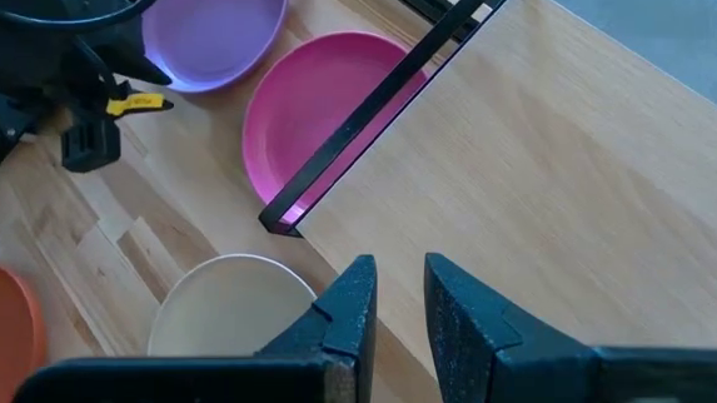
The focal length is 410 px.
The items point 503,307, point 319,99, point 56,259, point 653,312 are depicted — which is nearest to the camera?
point 503,307

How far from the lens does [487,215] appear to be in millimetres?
219

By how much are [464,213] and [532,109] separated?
0.222 ft

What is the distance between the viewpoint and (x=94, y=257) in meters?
0.474

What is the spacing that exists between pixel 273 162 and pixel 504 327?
1.238ft

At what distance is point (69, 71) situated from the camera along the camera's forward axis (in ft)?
1.018

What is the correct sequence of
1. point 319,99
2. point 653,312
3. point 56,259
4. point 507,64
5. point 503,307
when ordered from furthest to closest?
point 56,259, point 319,99, point 507,64, point 653,312, point 503,307

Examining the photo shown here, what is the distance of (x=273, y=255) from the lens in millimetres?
412

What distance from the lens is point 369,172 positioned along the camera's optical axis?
0.794 feet

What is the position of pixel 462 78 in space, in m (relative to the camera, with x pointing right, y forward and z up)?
(0.060, 0.234, 0.071)

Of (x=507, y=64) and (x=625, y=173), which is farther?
(x=507, y=64)

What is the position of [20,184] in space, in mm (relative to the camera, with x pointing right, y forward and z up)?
(-438, 523, 22)

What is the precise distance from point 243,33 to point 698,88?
124.6 centimetres

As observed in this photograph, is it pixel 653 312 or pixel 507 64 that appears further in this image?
pixel 507 64

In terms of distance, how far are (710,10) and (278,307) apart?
1431 millimetres

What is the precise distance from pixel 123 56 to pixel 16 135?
0.264 meters

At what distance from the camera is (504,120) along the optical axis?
0.224 meters

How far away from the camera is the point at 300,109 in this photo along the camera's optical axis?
0.422 meters

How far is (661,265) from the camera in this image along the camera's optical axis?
19.3cm

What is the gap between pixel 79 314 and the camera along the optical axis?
46.8 cm

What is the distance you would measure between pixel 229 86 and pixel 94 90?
147mm

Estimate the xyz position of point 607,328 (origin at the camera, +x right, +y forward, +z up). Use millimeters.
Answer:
(122, 196, -62)

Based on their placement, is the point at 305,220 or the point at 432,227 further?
the point at 305,220
